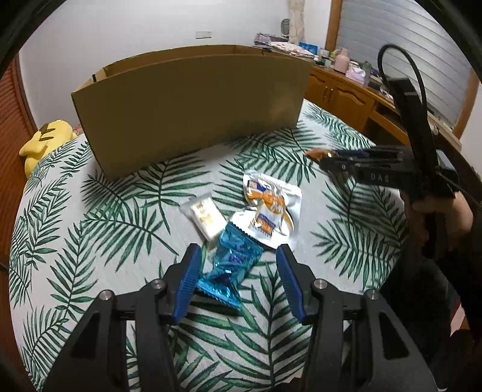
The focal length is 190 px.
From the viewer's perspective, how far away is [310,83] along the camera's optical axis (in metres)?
1.281

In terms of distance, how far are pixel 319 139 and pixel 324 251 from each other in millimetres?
207

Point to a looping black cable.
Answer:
[420, 80]

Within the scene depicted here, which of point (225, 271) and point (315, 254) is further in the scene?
point (315, 254)

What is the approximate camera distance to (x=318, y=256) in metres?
0.151

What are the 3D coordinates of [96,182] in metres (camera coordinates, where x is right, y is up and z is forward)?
(-0.187, 0.022, 0.188)

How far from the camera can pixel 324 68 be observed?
116.0 centimetres

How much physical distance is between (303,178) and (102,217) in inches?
9.33

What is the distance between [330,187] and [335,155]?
5.5 cm

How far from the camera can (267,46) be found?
1442 mm

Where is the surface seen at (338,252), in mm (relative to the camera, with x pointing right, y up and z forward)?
(94, -49, 154)

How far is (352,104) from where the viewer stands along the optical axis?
104.5cm

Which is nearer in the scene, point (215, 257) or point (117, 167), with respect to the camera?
point (215, 257)

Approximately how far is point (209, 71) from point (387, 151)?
23.4 cm

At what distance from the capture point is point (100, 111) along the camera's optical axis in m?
0.125

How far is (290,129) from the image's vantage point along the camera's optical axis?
0.288m

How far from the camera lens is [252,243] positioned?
5.77 inches

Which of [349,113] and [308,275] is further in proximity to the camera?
[349,113]
